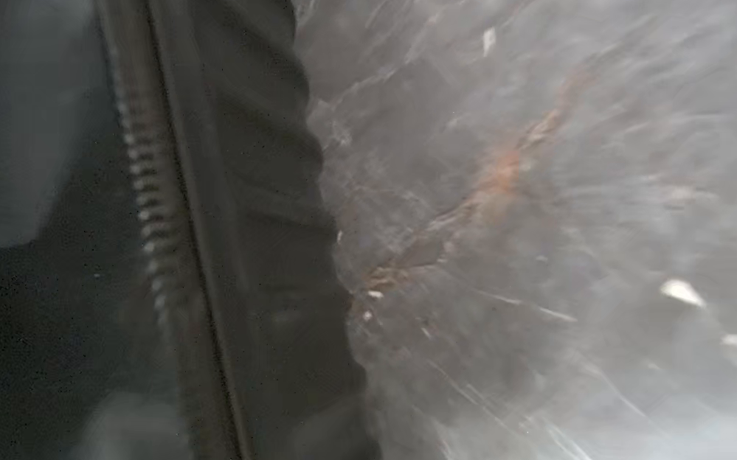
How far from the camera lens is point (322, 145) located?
173mm

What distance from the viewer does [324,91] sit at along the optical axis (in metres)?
0.174

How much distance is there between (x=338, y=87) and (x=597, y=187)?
3.42 inches

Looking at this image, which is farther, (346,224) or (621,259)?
(346,224)

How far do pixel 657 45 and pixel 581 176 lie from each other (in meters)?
0.036

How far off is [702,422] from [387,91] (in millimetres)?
127

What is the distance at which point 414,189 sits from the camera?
16.0cm

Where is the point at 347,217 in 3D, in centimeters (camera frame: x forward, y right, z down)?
(16.8, -0.7, -0.3)

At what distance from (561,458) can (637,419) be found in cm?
2.3

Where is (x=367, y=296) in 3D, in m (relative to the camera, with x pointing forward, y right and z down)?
(0.163, -0.001, 0.021)

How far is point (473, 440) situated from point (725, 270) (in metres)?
0.081

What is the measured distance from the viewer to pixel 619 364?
0.444 ft

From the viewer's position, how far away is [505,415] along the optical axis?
0.474 feet

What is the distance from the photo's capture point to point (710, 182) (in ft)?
0.433

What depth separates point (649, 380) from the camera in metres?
0.132

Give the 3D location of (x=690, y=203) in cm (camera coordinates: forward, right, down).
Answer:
(13.3, 8.5, -0.6)

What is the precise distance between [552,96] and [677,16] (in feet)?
0.114

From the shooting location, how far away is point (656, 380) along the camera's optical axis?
13.2 cm

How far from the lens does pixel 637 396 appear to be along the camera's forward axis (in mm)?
133
